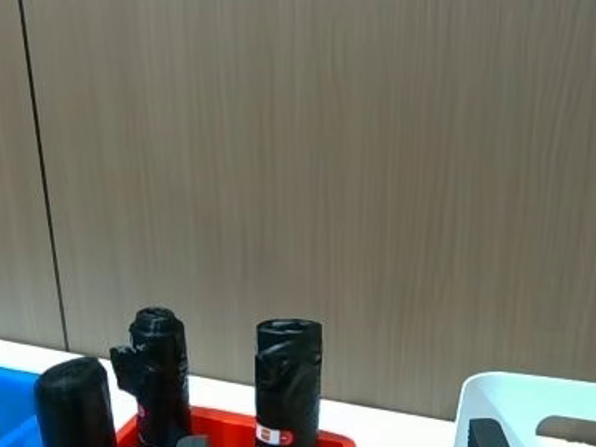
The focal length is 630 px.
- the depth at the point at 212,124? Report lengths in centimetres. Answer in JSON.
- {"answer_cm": 60.6}
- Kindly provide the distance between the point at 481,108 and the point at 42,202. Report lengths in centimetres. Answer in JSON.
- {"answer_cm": 46.9}
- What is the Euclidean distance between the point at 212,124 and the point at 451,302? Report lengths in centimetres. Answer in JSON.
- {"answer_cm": 27.8}
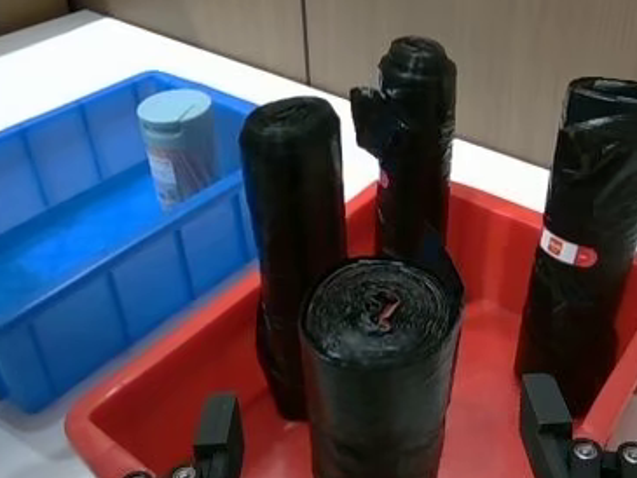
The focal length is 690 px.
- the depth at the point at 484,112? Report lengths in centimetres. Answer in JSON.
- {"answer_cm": 54.6}
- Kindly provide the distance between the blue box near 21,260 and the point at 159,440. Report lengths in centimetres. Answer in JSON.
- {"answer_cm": 20.9}
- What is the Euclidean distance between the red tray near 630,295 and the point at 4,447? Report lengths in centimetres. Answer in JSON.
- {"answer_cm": 32.1}
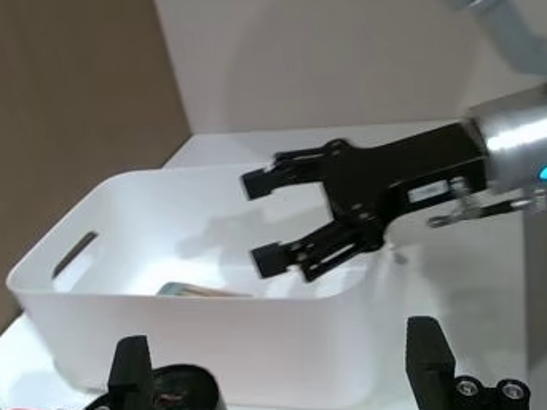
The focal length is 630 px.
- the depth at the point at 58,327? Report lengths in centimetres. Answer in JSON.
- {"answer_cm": 49.7}
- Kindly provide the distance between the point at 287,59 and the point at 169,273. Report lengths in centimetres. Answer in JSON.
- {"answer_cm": 36.3}
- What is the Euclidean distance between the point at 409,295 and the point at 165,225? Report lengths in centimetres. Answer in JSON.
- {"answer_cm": 25.3}
